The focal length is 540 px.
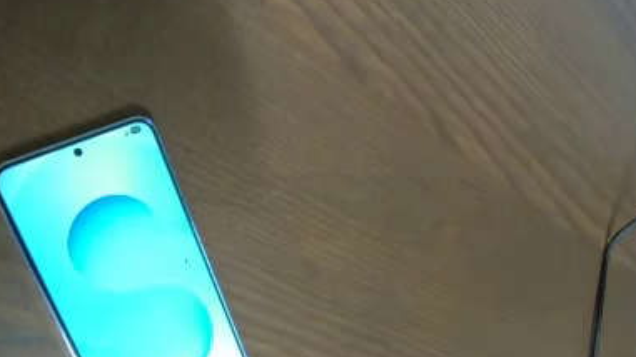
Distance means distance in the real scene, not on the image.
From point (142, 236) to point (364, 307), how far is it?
0.487ft

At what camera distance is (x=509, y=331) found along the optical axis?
0.42m

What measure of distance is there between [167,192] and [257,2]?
10.9 centimetres

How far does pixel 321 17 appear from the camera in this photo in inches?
12.03

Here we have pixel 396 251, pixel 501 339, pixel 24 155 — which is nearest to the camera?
pixel 24 155

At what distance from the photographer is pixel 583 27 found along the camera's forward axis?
1.579ft

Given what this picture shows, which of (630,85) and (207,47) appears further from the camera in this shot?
(630,85)

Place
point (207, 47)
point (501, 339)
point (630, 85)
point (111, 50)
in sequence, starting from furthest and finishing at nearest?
point (630, 85) → point (501, 339) → point (207, 47) → point (111, 50)

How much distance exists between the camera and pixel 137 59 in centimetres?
24.1

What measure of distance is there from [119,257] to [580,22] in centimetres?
43.0

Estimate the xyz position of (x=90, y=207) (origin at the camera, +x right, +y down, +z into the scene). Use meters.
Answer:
(-0.094, 0.012, 0.219)

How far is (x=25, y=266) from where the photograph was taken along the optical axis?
0.21 m

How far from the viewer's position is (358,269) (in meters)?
0.32

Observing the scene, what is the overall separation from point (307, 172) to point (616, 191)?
1.198 feet

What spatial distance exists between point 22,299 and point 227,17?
159 millimetres

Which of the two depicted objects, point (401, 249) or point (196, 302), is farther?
point (401, 249)

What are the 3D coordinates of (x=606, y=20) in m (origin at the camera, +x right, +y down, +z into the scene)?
(0.257, -0.140, 0.509)

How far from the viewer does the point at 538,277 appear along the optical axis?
44.0 centimetres

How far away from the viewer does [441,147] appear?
1.205 ft

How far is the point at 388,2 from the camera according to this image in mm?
338

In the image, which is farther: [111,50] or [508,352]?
[508,352]

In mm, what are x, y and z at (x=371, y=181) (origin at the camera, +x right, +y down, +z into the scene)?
(31, 2, 328)

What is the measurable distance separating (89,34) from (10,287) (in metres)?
0.11
